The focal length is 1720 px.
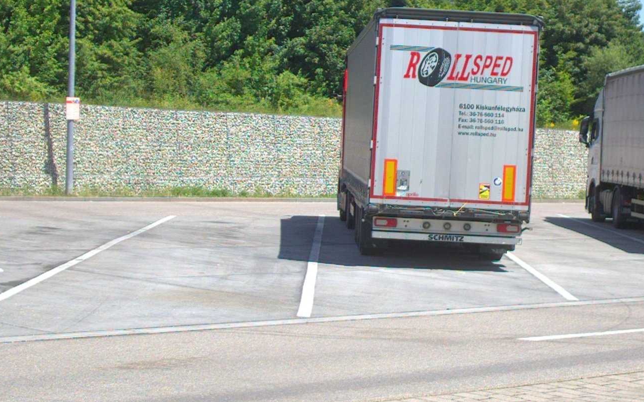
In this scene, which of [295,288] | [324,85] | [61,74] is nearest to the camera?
[295,288]

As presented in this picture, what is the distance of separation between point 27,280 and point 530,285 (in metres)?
7.16

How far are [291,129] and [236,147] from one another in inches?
98.8

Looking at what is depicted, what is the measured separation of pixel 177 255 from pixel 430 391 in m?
15.4

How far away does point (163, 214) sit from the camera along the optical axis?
40020 mm

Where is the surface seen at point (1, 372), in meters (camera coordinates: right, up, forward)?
(-2.45, -1.31, 13.16)

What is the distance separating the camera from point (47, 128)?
48.3 m

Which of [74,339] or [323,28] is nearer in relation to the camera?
[74,339]

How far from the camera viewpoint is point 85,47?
171 feet

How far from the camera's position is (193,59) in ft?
180

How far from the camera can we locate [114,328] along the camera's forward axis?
17.2 m

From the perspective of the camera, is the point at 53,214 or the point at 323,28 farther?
the point at 323,28

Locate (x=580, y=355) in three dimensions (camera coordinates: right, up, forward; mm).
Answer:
(2234, -1329, 14804)

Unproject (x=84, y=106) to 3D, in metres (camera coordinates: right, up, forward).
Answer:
(-6.59, 2.63, 47.87)

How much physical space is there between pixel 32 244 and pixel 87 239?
2.00 meters

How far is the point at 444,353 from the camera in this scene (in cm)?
1517

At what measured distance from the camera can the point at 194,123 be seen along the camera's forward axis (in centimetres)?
5197

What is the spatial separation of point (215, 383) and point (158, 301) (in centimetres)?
738

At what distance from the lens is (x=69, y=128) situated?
48.8m

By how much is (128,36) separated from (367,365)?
132 feet

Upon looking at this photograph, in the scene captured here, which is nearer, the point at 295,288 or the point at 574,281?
the point at 295,288

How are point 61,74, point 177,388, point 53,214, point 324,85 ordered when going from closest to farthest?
point 177,388, point 53,214, point 61,74, point 324,85

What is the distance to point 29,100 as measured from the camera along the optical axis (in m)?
47.9
